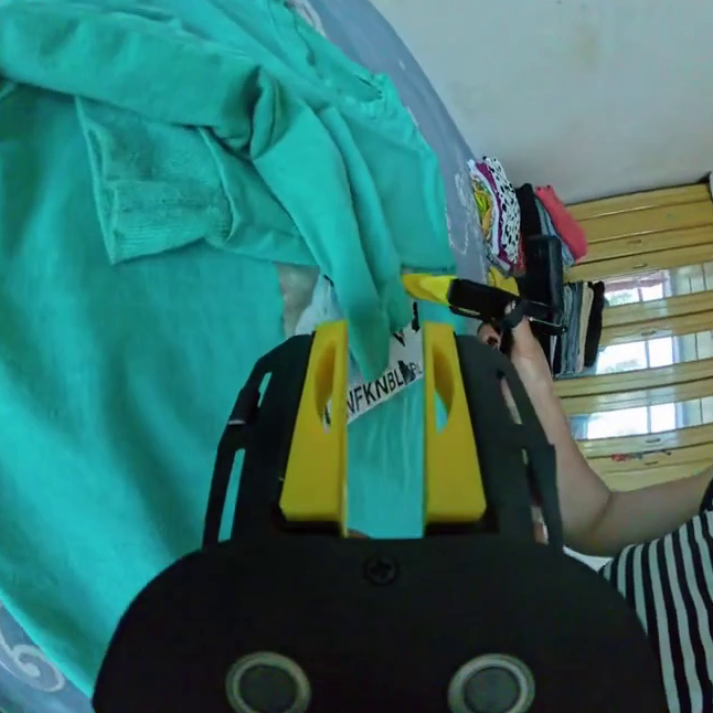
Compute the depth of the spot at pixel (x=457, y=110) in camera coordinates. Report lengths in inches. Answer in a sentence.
The spot at pixel (x=457, y=110) lies at roughly 39.9 inches from the camera.
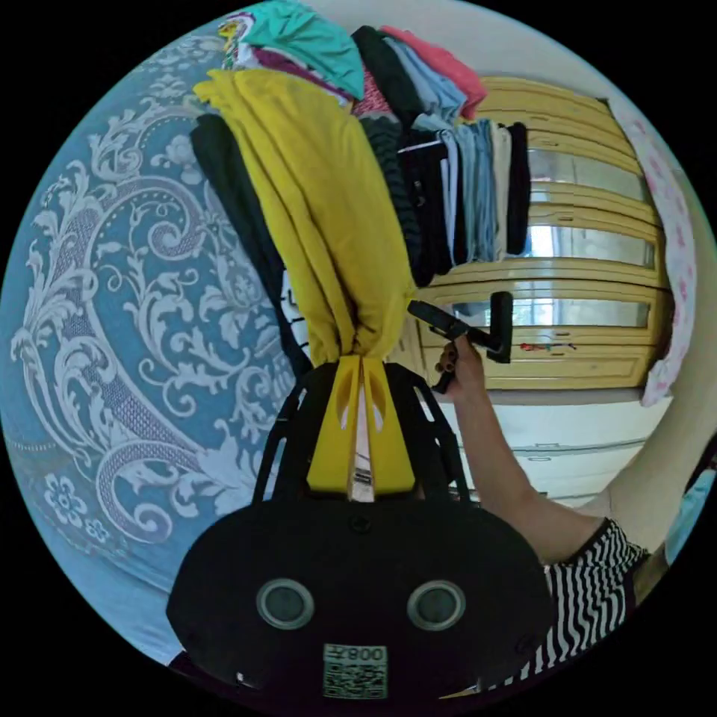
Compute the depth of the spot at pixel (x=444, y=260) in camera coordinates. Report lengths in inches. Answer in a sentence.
The spot at pixel (x=444, y=260) lies at roughly 21.0 inches from the camera.
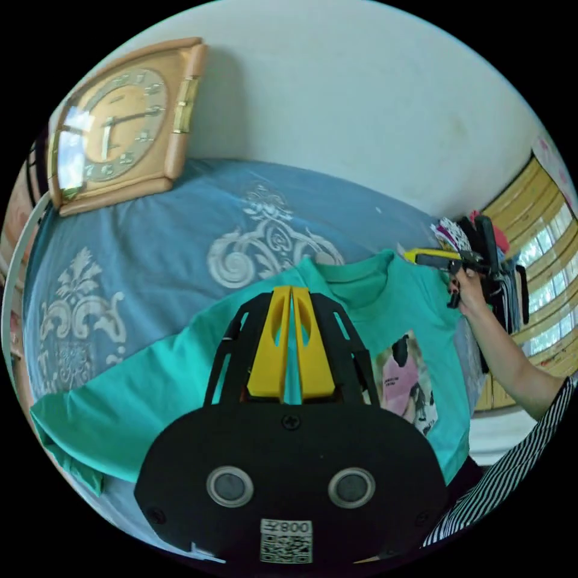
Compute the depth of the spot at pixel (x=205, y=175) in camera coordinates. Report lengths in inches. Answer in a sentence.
The spot at pixel (x=205, y=175) lies at roughly 14.7 inches from the camera.
